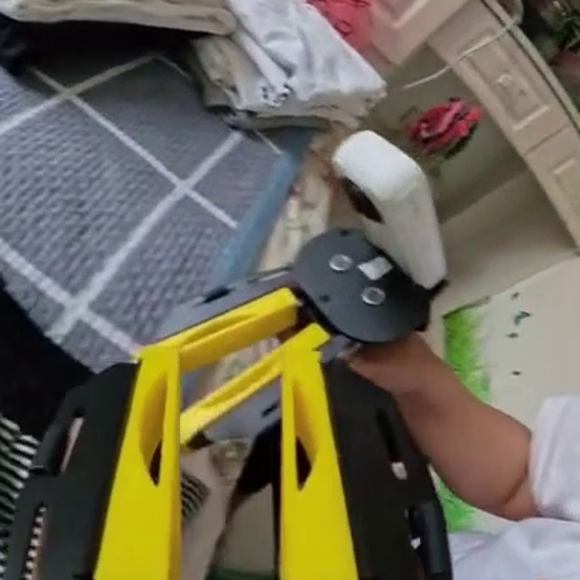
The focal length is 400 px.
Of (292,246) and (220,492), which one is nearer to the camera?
(220,492)

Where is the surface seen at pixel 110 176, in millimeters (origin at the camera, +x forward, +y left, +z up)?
(352, 165, 113)

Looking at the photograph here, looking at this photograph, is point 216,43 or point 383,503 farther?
point 216,43

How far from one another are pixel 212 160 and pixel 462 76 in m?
0.871

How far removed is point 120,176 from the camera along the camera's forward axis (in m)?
0.360

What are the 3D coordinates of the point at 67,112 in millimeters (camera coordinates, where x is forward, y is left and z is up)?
(355, 219, 192)

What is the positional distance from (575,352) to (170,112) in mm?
1259

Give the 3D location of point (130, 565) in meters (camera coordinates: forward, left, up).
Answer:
(0.054, 0.026, -0.047)

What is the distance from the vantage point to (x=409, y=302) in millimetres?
214

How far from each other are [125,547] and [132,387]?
0.043m

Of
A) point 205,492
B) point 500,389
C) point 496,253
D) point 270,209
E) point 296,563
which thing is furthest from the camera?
point 496,253

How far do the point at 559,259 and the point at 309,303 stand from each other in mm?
1489

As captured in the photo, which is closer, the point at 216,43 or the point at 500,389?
the point at 216,43

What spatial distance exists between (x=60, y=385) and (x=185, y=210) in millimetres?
231

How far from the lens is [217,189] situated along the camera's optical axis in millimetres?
439

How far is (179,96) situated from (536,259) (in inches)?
56.34

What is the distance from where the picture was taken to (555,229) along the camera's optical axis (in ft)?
4.584

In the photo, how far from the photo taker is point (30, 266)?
0.858ft

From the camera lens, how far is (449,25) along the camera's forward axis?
35.13 inches

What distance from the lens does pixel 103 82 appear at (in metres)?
0.407

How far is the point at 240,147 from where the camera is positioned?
0.506m

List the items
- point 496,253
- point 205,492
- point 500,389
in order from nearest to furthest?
point 205,492 → point 500,389 → point 496,253

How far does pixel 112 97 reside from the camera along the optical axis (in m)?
0.404
